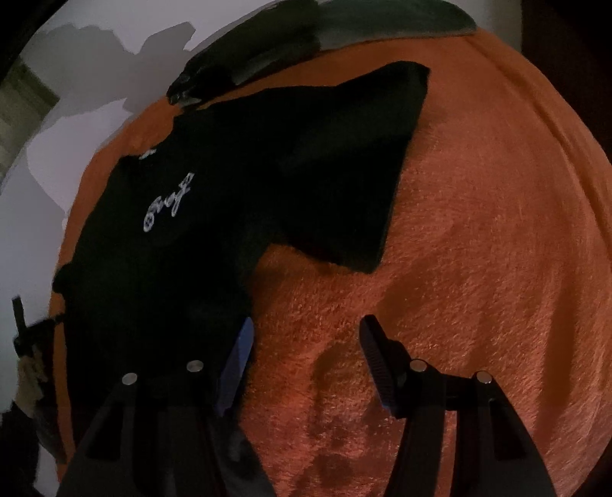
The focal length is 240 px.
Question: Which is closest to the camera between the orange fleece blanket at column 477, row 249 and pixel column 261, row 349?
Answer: The orange fleece blanket at column 477, row 249

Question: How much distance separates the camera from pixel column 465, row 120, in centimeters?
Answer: Approx. 14.7 cm

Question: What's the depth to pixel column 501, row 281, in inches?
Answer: Approx. 4.2 in

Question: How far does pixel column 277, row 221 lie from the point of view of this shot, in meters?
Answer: Approx. 0.170 m

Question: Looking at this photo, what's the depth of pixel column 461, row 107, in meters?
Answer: Approx. 0.152 m

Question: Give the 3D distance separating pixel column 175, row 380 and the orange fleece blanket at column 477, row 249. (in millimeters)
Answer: Approx. 172 mm

